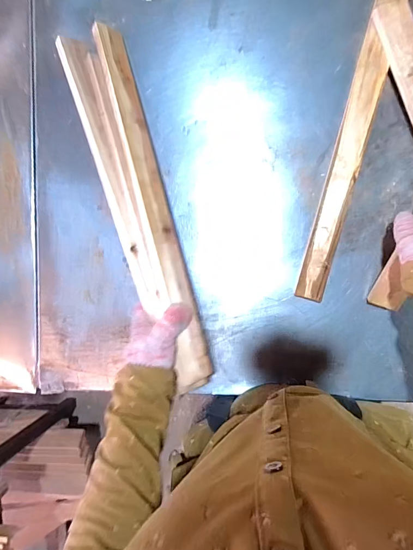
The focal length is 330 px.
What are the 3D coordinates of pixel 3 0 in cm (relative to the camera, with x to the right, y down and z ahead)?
(-32.0, -43.3, 51.5)

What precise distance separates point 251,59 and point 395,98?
0.209 m

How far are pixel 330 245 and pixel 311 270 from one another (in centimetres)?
4.3

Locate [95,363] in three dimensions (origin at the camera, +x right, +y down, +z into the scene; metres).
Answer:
(-0.176, 0.140, 0.516)

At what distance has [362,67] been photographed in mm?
446

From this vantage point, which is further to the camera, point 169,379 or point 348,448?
point 169,379

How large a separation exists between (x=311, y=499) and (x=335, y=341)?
0.326 m

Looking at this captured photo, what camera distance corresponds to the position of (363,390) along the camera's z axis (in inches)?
18.50

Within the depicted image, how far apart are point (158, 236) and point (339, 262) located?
0.846ft

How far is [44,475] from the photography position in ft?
3.630

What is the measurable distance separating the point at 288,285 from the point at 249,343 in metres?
0.104

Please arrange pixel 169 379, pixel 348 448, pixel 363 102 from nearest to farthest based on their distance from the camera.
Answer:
pixel 348 448, pixel 169 379, pixel 363 102

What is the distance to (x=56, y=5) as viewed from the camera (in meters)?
0.503

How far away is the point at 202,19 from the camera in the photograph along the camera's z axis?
48.0 centimetres

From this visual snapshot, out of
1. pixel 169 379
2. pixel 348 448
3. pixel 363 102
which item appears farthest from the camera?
pixel 363 102

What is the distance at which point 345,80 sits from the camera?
454 mm

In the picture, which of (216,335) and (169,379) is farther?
(216,335)

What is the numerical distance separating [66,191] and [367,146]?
1.481 ft

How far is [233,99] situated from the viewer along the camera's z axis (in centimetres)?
48.7

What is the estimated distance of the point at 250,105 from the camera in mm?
485

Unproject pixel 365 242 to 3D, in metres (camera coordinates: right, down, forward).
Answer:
(0.226, -0.047, 0.464)

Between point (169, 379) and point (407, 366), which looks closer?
point (169, 379)

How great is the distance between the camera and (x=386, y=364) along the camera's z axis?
1.525 feet
